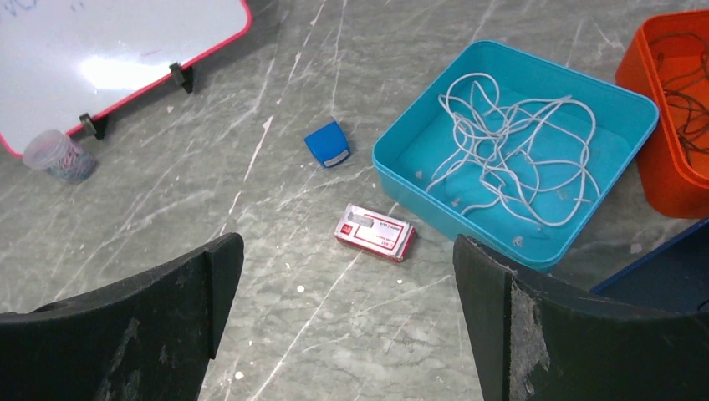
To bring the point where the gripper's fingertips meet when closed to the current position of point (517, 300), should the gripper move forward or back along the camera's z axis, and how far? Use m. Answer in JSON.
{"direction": "back", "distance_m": 0.061}

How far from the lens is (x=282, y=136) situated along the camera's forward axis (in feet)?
1.498

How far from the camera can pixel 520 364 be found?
0.087m

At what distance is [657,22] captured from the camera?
340 mm

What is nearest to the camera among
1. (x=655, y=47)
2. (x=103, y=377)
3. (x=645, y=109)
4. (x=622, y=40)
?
(x=103, y=377)

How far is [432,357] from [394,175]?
15.8 centimetres

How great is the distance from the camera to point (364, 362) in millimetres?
313

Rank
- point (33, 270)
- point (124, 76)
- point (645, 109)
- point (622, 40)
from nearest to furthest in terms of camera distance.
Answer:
1. point (645, 109)
2. point (622, 40)
3. point (33, 270)
4. point (124, 76)

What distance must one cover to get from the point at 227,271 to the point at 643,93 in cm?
38.0

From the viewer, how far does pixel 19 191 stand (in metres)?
0.532

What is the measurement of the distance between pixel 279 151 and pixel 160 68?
23.7 cm

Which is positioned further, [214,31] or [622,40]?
[214,31]

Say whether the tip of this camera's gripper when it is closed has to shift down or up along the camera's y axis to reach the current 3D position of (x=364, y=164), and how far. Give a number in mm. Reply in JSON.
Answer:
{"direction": "up", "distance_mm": 57}

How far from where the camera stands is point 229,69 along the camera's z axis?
0.545 metres

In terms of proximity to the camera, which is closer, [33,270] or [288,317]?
[288,317]

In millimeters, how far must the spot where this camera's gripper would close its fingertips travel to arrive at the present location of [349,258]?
215

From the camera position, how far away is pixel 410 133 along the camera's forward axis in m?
0.387

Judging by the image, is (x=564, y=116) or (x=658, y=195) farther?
(x=564, y=116)

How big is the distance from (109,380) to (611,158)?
396 mm

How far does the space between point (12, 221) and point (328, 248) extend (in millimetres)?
479

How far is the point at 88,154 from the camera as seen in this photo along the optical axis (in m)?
0.513

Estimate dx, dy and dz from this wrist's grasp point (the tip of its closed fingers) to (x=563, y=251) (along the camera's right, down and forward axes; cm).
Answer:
(15.2, 1.9, 11.0)

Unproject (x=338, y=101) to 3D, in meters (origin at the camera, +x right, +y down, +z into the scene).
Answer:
(-0.029, -0.124, 0.462)

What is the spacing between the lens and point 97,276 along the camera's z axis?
1.395 feet

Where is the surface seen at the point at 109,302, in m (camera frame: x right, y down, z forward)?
(-0.054, 0.022, 0.078)

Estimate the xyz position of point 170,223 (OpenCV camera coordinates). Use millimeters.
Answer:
(-230, 30, 435)

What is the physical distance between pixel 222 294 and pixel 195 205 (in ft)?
1.142
